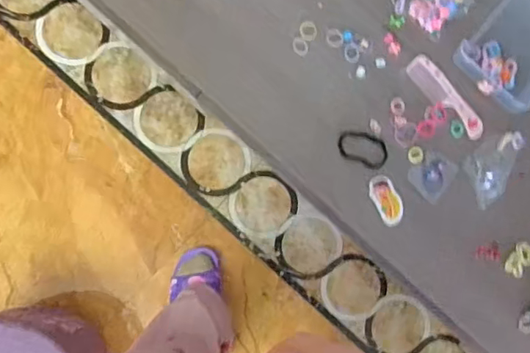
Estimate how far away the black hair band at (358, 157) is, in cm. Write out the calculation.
Edges: (337, 138), (388, 158)
Actual size ≈ 7.4 cm
Apparent size = sqrt((388 - 337)^2 + (158 - 138)^2) = 55 px
Focal length ≈ 540 px
Distance = focal length * actual size / apparent size = 540 * 7.4 / 55 = 72.7 cm
